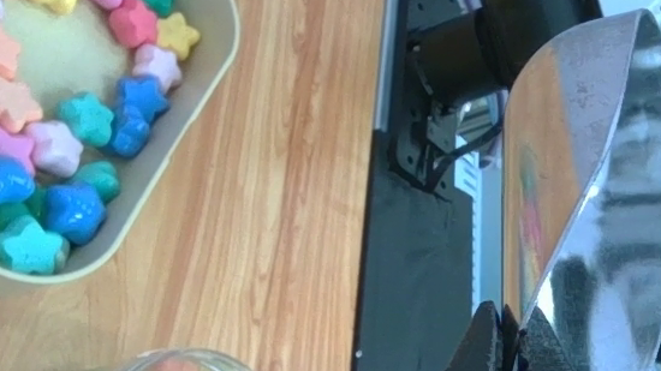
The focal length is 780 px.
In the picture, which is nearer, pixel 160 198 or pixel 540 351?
pixel 540 351

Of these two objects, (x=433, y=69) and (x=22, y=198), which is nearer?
(x=22, y=198)

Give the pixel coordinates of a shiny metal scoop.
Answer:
[593,217]

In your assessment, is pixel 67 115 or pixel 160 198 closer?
pixel 67 115

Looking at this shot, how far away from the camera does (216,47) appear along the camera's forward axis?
0.407 metres

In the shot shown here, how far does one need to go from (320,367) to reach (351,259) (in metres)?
0.075

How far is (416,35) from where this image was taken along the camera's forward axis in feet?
1.935

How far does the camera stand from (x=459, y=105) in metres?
0.598

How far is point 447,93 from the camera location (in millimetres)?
578

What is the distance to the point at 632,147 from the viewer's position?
0.152 metres

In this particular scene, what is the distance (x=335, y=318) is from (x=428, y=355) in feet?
0.284

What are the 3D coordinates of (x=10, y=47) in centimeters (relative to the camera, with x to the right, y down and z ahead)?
(-11.9, -5.3, 33.9)

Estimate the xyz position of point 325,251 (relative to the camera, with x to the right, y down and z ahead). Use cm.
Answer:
(-0.1, 4.0, 47.5)

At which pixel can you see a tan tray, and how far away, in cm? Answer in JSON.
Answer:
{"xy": [6, 129], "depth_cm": 33.2}

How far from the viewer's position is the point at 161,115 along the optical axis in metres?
0.390

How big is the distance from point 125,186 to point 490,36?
11.22 inches

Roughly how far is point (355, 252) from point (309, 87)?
10.7cm

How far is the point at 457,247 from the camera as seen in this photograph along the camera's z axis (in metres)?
0.577

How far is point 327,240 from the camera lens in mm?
480
